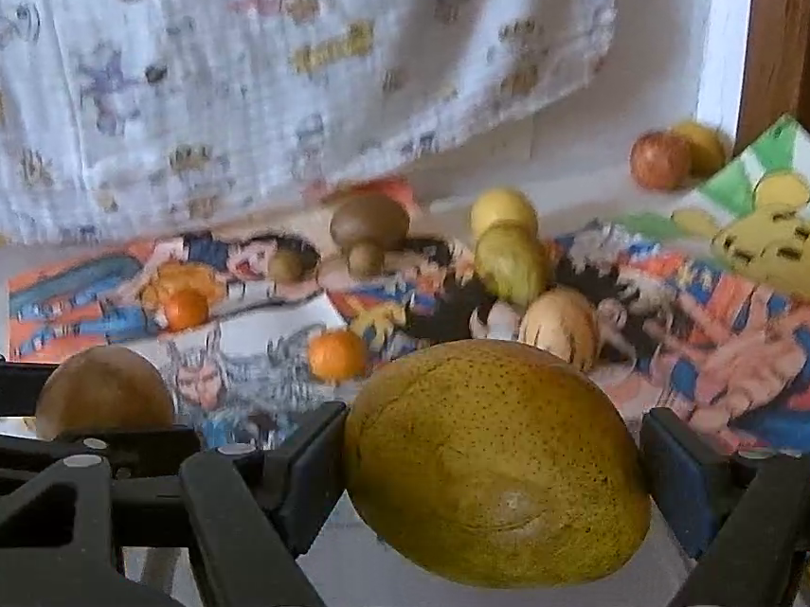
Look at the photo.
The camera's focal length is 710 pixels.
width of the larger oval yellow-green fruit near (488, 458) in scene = 5.2 centimeters.
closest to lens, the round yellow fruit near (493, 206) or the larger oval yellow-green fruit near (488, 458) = The larger oval yellow-green fruit.
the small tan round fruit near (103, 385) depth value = 19.4 centimeters.
